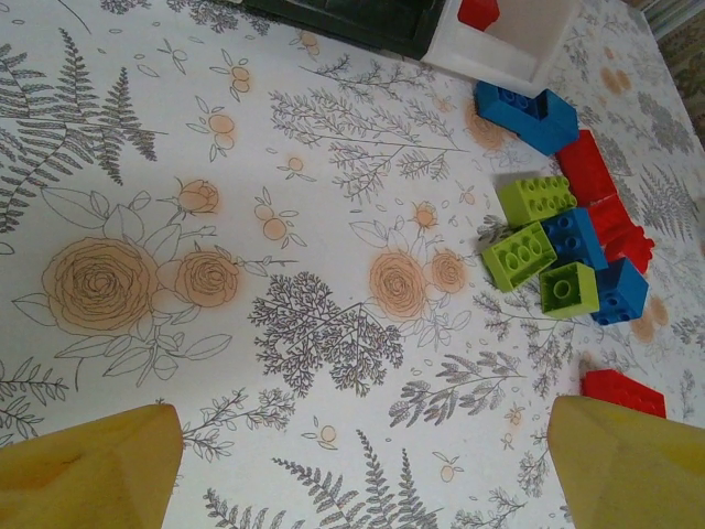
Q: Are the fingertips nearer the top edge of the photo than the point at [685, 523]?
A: Yes.
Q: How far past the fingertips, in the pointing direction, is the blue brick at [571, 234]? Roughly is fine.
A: Moving straight along its axis, the tool tip reaches the level of the blue brick at [571, 234] after 223 mm.
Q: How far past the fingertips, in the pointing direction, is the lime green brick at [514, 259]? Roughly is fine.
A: Moving straight along its axis, the tool tip reaches the level of the lime green brick at [514, 259] after 194 mm.
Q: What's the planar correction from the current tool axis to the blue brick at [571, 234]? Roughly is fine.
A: In the gripper's frame, pointing the fingers straight at the blue brick at [571, 234] calls for a shift of 155 mm right and 44 mm down.
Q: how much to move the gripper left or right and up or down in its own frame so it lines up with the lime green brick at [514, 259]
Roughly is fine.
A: The alignment correction needed for the lime green brick at [514, 259] in the end effector's frame is 105 mm right and 51 mm down.
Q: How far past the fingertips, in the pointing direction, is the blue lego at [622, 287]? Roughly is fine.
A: Moving straight along its axis, the tool tip reaches the level of the blue lego at [622, 287] after 207 mm.
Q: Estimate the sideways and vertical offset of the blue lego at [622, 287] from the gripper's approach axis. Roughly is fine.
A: In the gripper's frame, pointing the fingers straight at the blue lego at [622, 287] calls for a shift of 194 mm right and 80 mm down.
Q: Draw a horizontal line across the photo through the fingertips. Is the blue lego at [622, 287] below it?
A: No.
